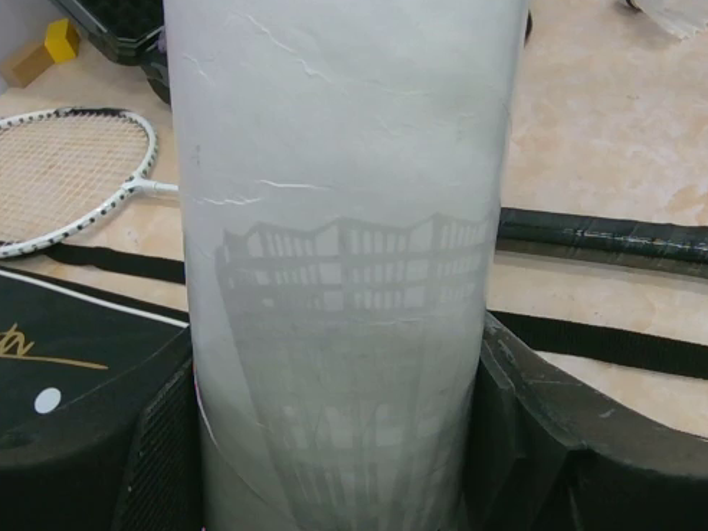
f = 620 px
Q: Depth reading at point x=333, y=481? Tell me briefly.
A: Roughly 9.7 cm from the viewpoint.
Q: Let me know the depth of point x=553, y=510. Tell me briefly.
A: Around 7.6 cm.
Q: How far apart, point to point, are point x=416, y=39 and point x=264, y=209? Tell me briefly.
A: Around 2.9 cm, point to point.
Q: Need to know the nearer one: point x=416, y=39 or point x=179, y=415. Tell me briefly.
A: Should be point x=416, y=39.
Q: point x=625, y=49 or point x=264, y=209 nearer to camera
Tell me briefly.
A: Point x=264, y=209 is the nearer one.
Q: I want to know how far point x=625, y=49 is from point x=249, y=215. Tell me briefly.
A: Approximately 49.4 cm.
